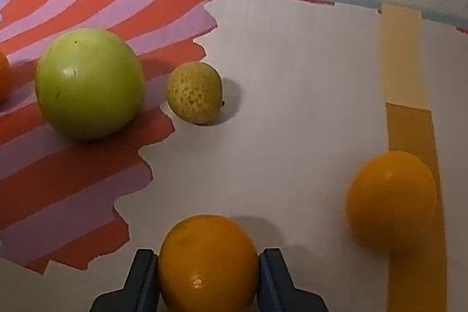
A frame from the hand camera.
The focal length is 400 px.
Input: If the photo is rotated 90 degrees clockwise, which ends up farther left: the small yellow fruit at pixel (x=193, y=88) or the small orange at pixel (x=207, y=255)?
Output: The small orange.
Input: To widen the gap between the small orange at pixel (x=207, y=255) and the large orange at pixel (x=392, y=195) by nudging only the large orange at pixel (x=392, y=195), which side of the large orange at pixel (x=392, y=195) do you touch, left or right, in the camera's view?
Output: Left.
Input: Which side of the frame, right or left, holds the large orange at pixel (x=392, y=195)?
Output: Right.
